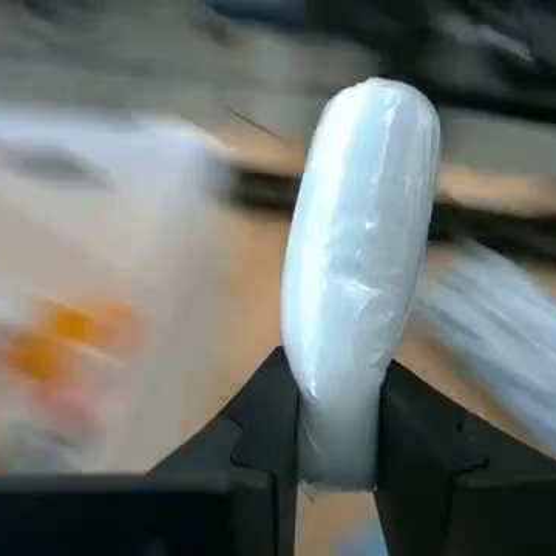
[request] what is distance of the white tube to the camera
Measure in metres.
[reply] ~0.090m
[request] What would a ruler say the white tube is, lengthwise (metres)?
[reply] ~0.074m
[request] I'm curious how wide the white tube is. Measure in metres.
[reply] ~0.024m
